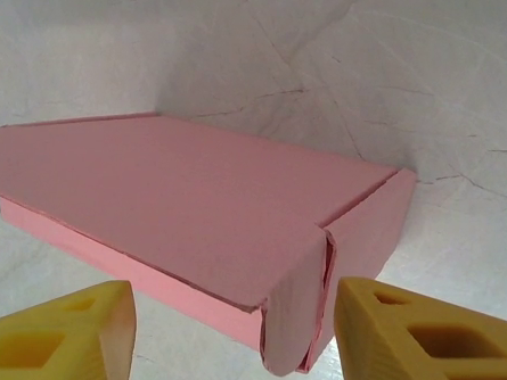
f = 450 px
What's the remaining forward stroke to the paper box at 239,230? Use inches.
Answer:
About 1.0 inches.
